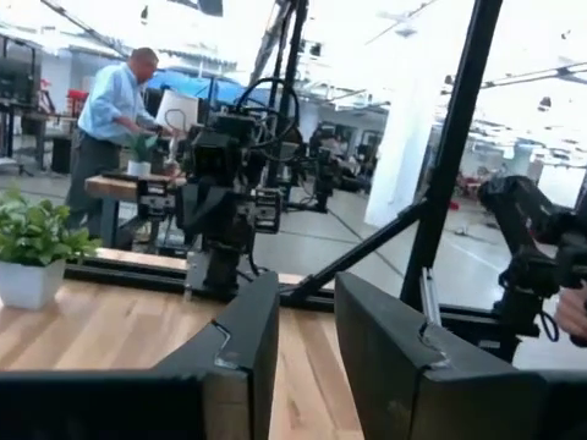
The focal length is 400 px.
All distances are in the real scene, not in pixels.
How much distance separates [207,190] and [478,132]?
4985mm

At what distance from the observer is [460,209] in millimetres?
5377

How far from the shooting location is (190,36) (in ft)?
15.011

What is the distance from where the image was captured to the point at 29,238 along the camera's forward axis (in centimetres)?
50.6

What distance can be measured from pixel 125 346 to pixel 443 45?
4.980 m

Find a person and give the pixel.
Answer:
[110, 116]

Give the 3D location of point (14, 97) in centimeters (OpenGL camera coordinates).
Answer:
(-316.4, 139.0, -432.7)

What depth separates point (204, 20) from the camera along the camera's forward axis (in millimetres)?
4542

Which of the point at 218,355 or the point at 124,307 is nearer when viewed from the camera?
the point at 218,355

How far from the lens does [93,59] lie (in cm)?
451.0

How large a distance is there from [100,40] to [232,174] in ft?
16.200

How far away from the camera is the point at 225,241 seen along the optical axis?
0.701 metres

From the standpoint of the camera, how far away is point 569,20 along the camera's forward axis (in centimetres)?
424.6

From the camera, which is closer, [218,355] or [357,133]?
[218,355]

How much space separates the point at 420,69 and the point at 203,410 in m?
5.205

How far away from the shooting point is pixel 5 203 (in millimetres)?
510

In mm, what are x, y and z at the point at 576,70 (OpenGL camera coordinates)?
(3063, 1623, -4394)

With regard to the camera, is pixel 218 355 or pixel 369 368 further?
pixel 369 368
